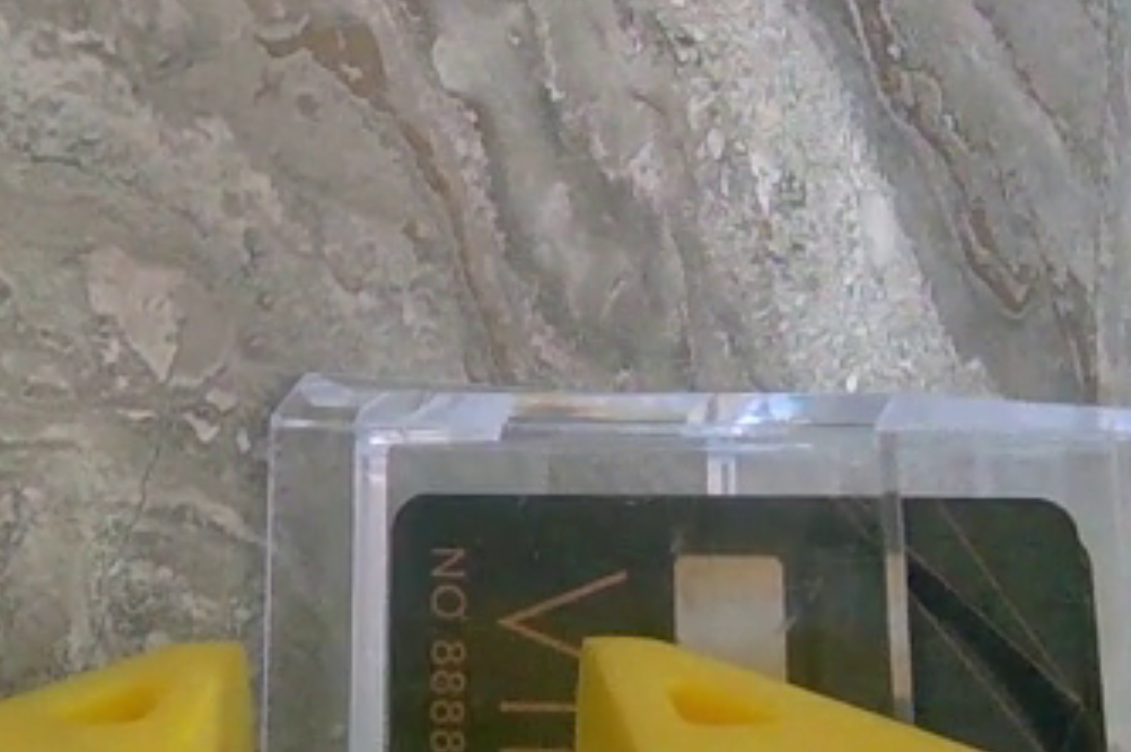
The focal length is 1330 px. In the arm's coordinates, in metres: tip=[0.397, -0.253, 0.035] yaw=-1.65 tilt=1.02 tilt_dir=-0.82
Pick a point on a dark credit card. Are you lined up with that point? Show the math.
Dark credit card: pixel (770, 584)
Spot straight below the gripper: (231, 689)
Error right in the picture: about 0.024 m
Error up in the picture: about 0.008 m
Picture right, in the arm's axes = (cos(yaw), sin(yaw)) = (cos(-1.65), sin(-1.65)) = (-0.079, -0.997)
Picture up, in the arm's axes = (-sin(yaw), cos(yaw)) = (0.997, -0.079)
Move = error right * picture right + error up * picture up = 0.024 * (-0.079, -0.997) + 0.008 * (0.997, -0.079) = (0.006, -0.025) m
New position = tip + move = (0.397, -0.253) + (0.006, -0.025) = (0.403, -0.278) m
Length of the move = sqrt(0.006^2 + (-0.025)^2) = 0.026 m
Lined up (within 0.02 m)? 0.026 >= 0.02, so no
